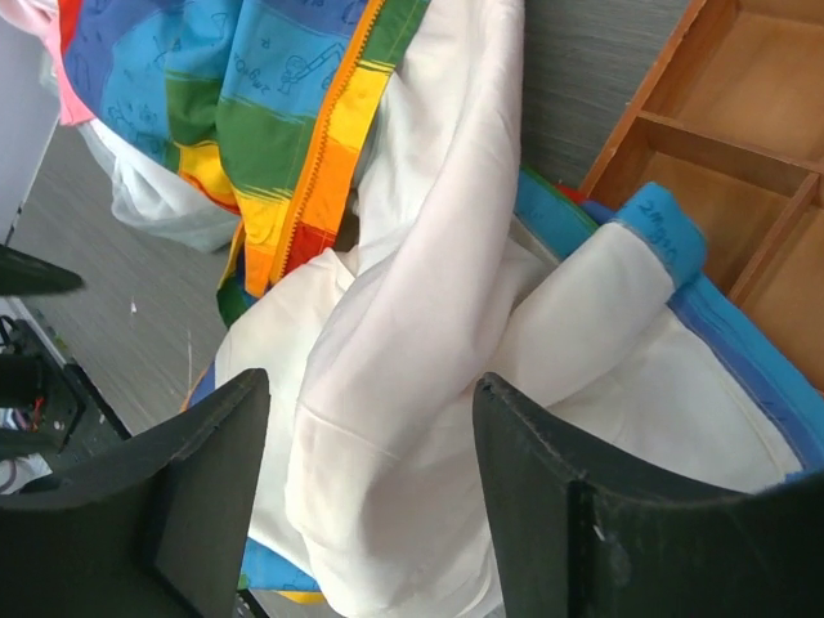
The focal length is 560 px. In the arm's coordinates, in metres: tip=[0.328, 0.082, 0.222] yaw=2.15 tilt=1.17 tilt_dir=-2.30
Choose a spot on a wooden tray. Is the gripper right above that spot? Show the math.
Wooden tray: at (773, 125)
Where the gripper would land: (453, 396)
Error right in the image ≈ 0.123 m
Error up in the image ≈ 0.142 m
Image right, in the arm's axes = (cos(yaw), sin(yaw)) = (cos(2.15), sin(2.15)) = (-0.547, 0.837)
Image up, in the arm's axes = (-sin(yaw), cos(yaw)) = (-0.837, -0.547)
Move = error right * image right + error up * image up = 0.123 * (-0.547, 0.837) + 0.142 * (-0.837, -0.547) = (-0.186, 0.025) m
Goal = tip + move = (0.328, 0.082) + (-0.186, 0.025) = (0.142, 0.107) m
Distance to move = sqrt((-0.186)^2 + 0.025^2) = 0.188 m
Lined up (within 0.02 m)? 0.188 >= 0.02, so no
